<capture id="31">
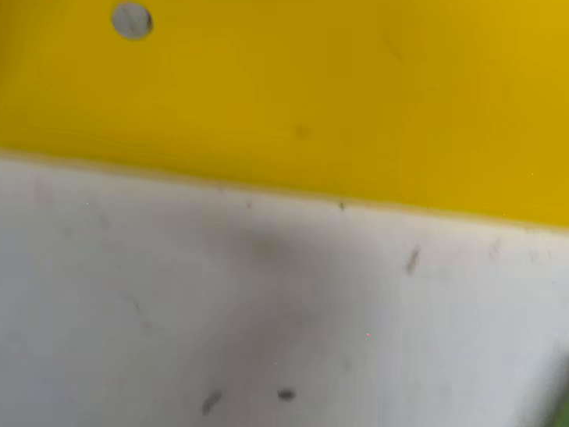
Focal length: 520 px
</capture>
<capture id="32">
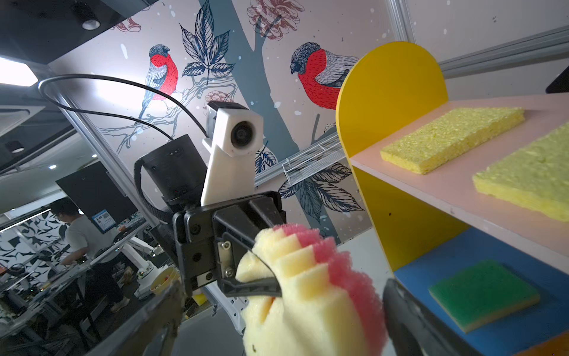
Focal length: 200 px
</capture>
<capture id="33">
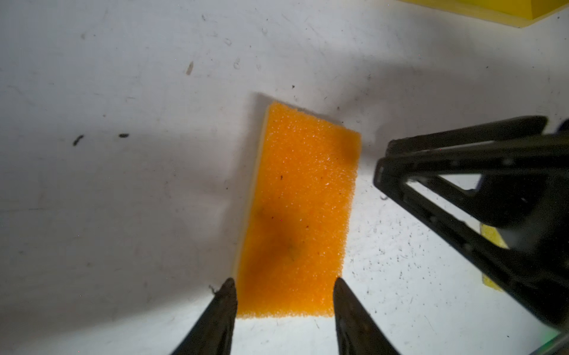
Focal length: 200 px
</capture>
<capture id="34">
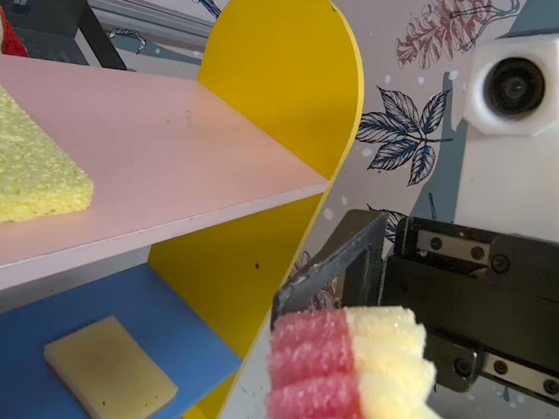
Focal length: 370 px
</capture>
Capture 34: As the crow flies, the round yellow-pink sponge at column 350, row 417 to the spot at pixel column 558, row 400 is 12 cm.
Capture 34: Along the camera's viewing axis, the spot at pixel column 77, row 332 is 42 cm out.
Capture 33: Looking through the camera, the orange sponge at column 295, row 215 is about 12 cm away.
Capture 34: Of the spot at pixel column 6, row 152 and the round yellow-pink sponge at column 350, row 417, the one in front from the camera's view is the round yellow-pink sponge at column 350, row 417.
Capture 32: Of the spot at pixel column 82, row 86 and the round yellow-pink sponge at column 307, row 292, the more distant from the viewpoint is the spot at pixel column 82, row 86.
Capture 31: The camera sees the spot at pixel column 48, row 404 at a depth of 14 cm.
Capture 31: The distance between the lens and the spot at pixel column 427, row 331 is 16 cm.
